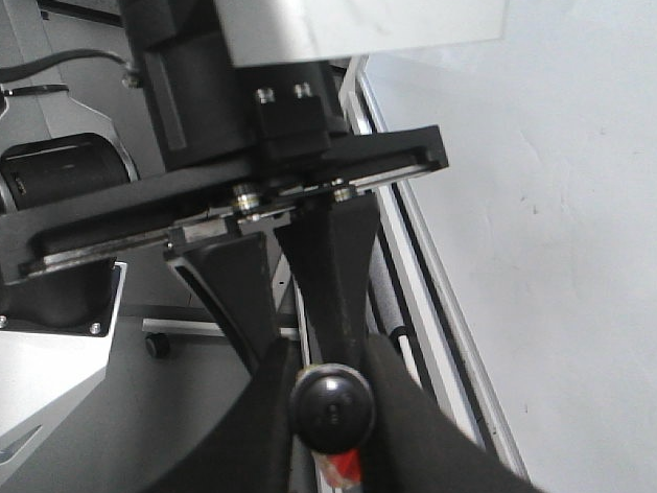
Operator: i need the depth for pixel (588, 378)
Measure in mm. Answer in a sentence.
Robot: The range from the camera to pixel (588, 378) is 315mm.
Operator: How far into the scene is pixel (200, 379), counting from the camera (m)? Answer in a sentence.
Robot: The distance from the camera to pixel (200, 379) is 1.252m.
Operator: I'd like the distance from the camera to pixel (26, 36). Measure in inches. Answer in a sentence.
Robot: Pixel (26, 36) is at a depth of 13.3in.
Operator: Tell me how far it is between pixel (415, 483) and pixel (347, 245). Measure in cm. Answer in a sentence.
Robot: Pixel (347, 245) lies at a distance from pixel (415, 483) of about 11.0cm.
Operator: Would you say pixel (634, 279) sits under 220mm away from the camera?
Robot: no
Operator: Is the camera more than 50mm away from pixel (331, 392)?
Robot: yes
